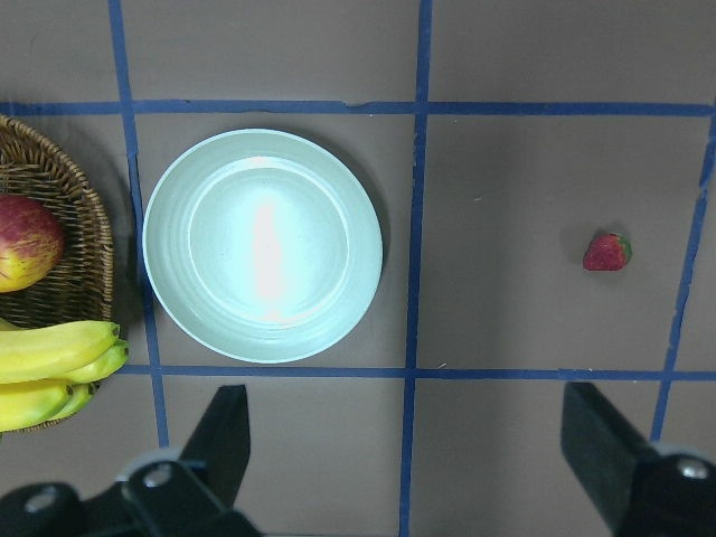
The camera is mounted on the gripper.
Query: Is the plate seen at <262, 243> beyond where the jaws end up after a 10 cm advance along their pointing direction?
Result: Yes.
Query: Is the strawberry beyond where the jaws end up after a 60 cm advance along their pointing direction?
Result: No.
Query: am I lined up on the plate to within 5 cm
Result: No.
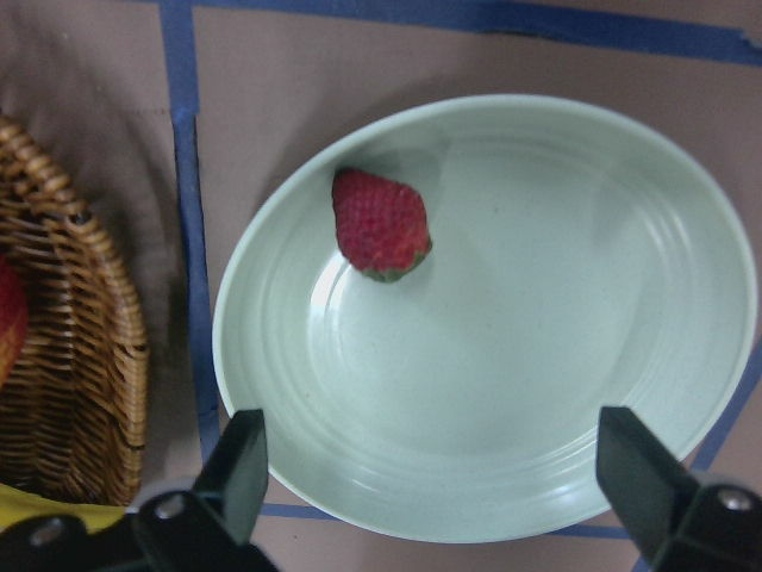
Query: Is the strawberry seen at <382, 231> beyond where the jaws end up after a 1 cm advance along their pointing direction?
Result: Yes.
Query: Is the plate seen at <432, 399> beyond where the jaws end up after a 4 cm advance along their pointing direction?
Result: Yes.
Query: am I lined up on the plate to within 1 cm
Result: No.
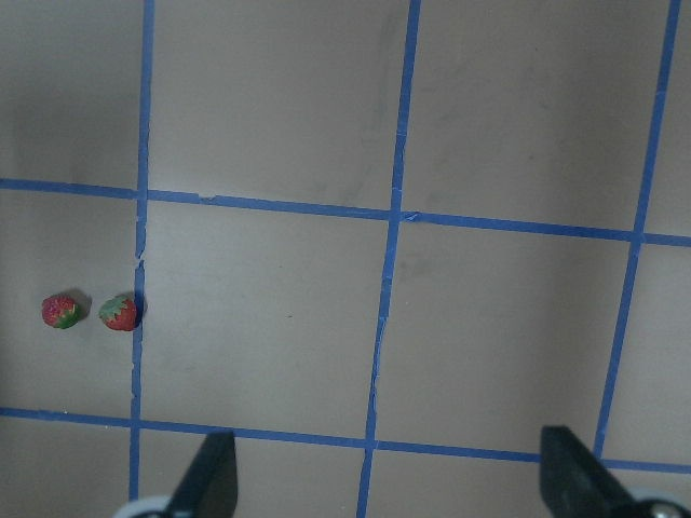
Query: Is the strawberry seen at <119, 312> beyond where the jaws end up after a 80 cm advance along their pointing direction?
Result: No.
